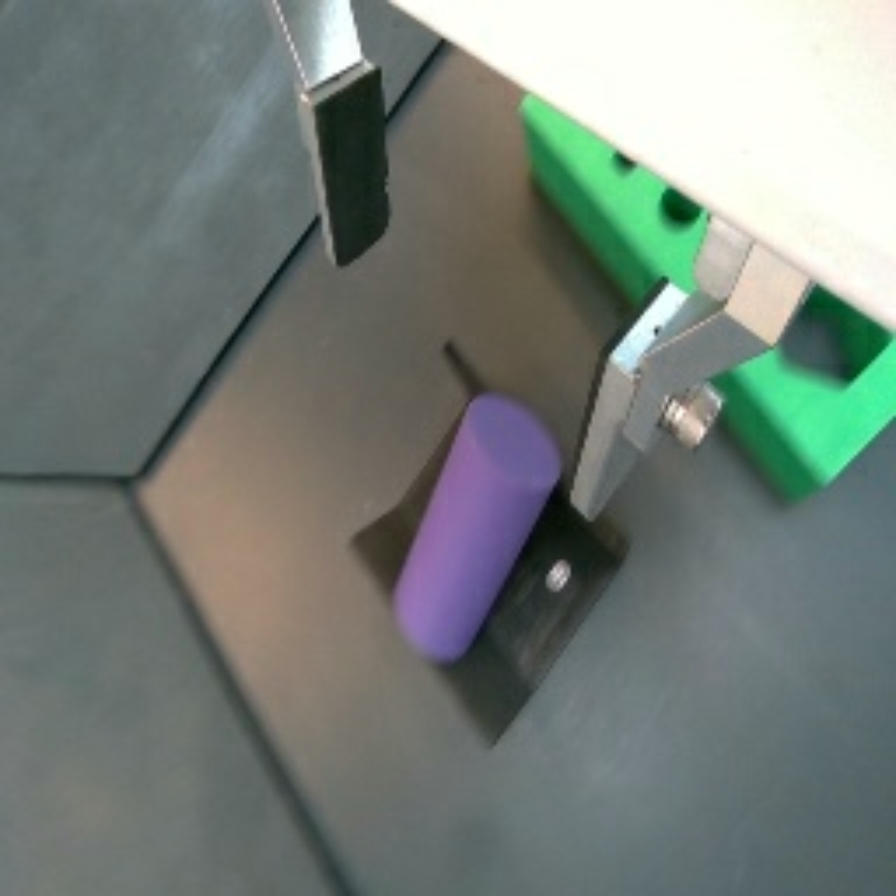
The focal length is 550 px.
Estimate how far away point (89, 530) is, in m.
0.398
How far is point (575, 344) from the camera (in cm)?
34.5
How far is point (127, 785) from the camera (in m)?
0.318
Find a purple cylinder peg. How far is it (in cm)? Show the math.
Position in the image: (502, 463)
Opposite edges: (430, 509), (517, 552)
Size in the image = sqrt((517 - 430)^2 + (552 - 509)^2) = 97 px
Real size ≈ 4.5 cm
Distance = focal length * real size / size in the image = 550 * 4.5 / 97 = 25.5 cm
